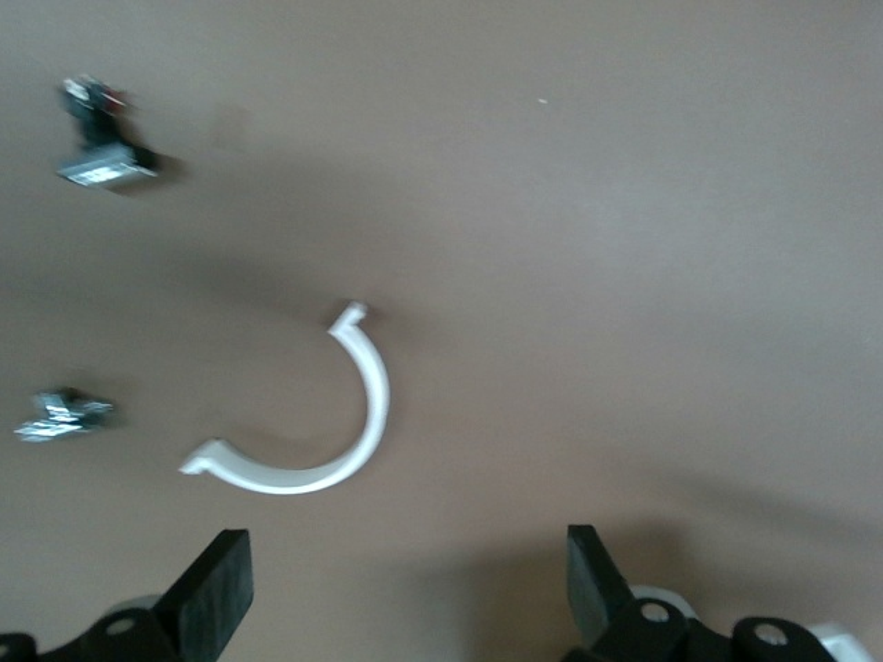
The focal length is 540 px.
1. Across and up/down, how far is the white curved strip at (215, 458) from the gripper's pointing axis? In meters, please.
left by 0.175 meters / down by 0.058 meters
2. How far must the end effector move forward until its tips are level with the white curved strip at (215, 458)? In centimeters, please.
25.9 centimeters
